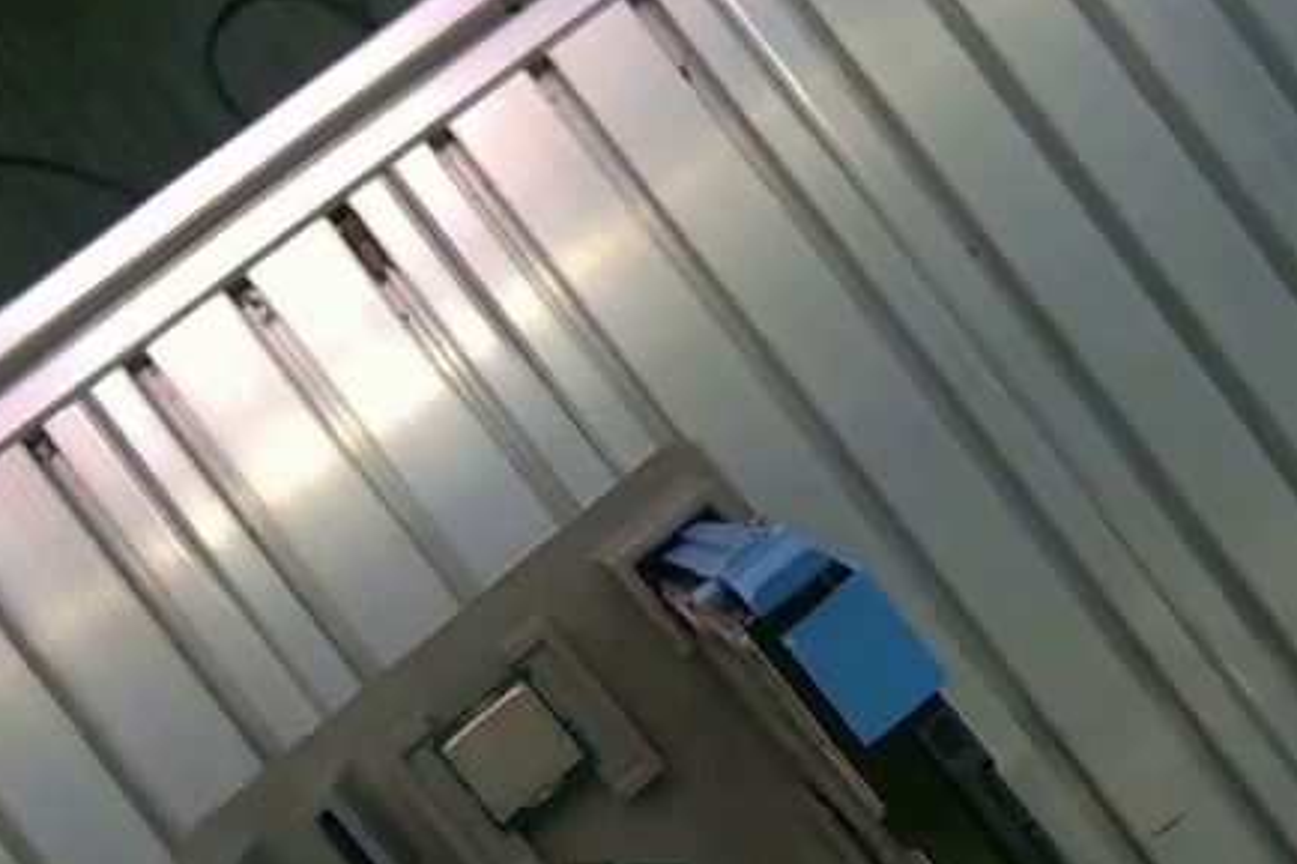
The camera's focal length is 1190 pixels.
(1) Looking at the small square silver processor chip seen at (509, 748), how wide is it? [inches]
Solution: About 1.3 in
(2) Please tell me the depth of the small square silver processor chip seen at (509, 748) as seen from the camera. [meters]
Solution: About 0.354 m
